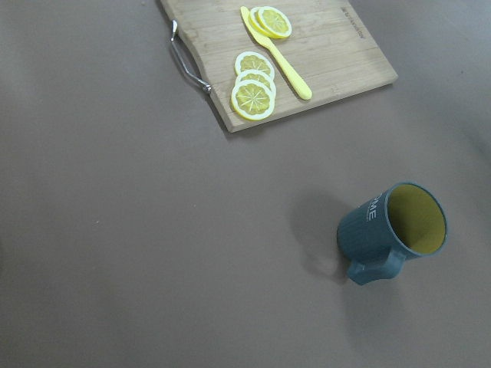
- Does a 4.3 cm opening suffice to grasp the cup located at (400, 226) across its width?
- No.
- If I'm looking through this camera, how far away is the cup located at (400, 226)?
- Roughly 445 mm.
